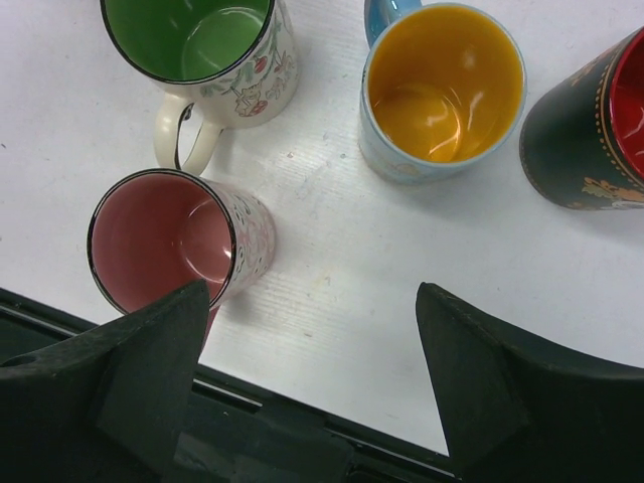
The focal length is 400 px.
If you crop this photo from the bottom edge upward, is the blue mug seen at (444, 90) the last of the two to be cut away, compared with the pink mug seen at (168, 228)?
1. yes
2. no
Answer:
1
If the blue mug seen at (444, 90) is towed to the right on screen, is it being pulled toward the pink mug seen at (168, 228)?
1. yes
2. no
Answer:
2
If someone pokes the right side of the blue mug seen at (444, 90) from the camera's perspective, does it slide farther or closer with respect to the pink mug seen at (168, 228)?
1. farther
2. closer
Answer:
2
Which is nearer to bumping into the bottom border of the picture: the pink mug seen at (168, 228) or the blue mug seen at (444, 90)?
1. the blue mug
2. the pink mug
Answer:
2
